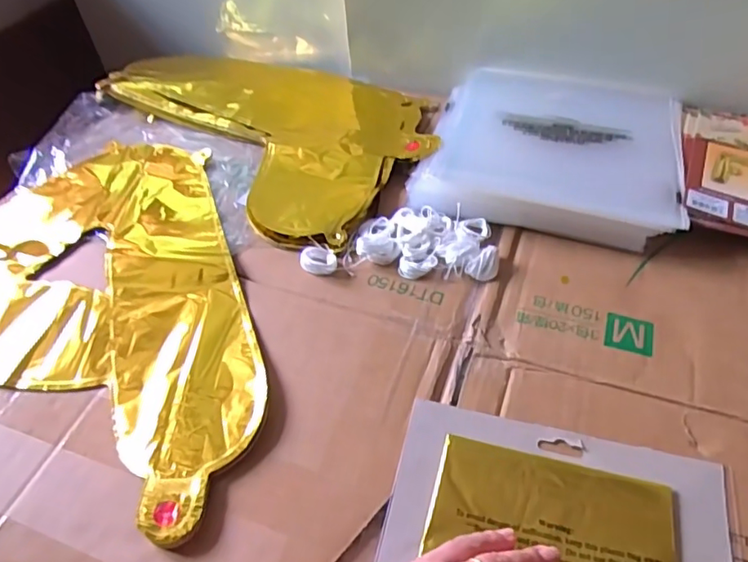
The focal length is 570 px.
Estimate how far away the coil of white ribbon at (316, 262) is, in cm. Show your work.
Opposite edges: (299, 261), (337, 261)
True size ≈ 3.2 cm
Size in pixels = 337 - 299 = 38 px
Distance = focal length · true size / size in pixels = 570 · 3.2 / 38 = 48.0 cm
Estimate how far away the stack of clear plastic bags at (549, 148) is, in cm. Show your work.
Opposite edges: (413, 173), (690, 223)
True size ≈ 27.2 cm
Size in pixels = √((690 - 413)² + (223 - 173)²) = 281 px
Distance = focal length · true size / size in pixels = 570 · 27.2 / 281 = 55.2 cm
